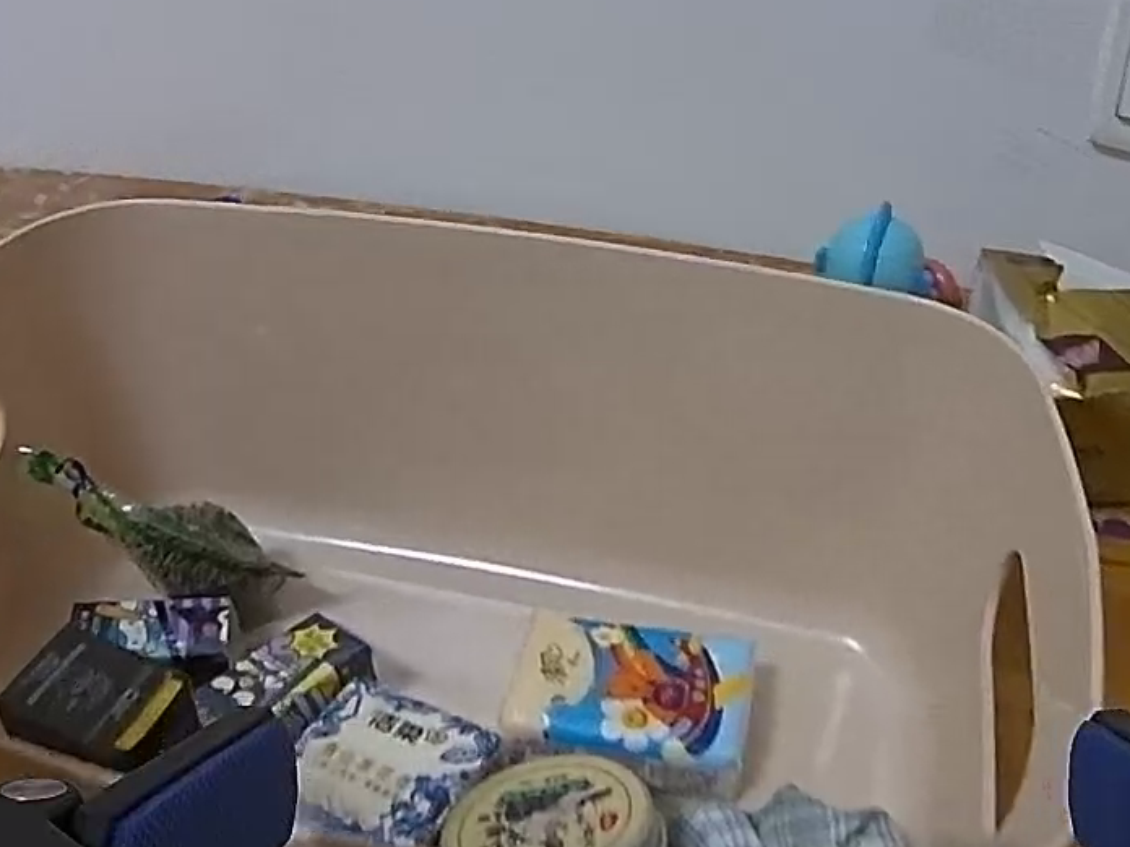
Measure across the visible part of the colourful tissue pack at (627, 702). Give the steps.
Real span: about 6.4 cm
Edges: (512, 686), (747, 720)
Span in the image = sqrt((747 - 512)^2 + (720 - 686)^2) = 237 px
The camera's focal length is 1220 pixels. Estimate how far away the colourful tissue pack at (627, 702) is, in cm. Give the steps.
Depth = focal length * real span / span in the image = 1220 * 6.4 / 237 = 32.9 cm
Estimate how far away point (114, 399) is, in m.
0.365
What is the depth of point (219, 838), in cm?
10.7
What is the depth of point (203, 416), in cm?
37.6
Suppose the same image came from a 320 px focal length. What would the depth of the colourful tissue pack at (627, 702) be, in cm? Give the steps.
Depth = focal length * real span / span in the image = 320 * 6.4 / 237 = 8.6 cm
